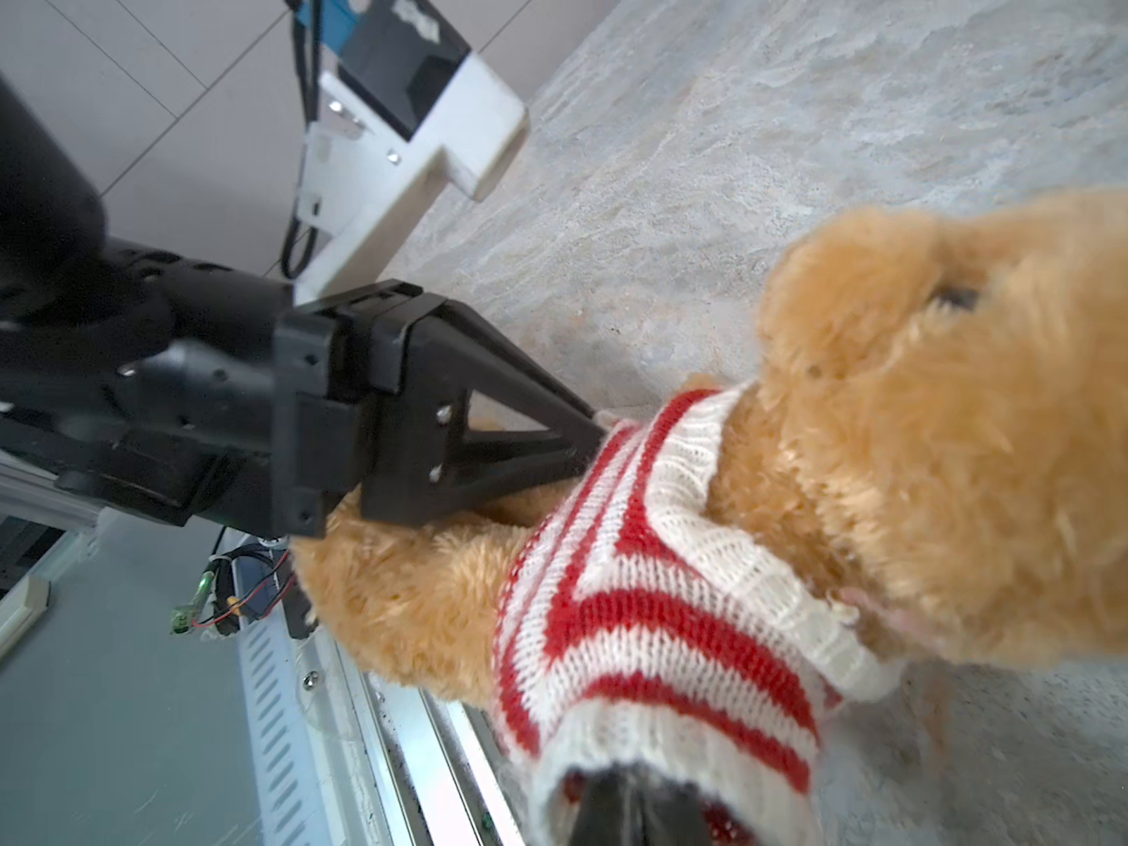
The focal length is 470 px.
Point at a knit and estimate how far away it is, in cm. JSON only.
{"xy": [674, 659], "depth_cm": 8.1}
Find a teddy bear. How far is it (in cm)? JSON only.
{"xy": [1012, 468], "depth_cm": 7.9}
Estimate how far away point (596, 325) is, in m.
0.324
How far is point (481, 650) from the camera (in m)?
0.149
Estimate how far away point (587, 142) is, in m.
0.439
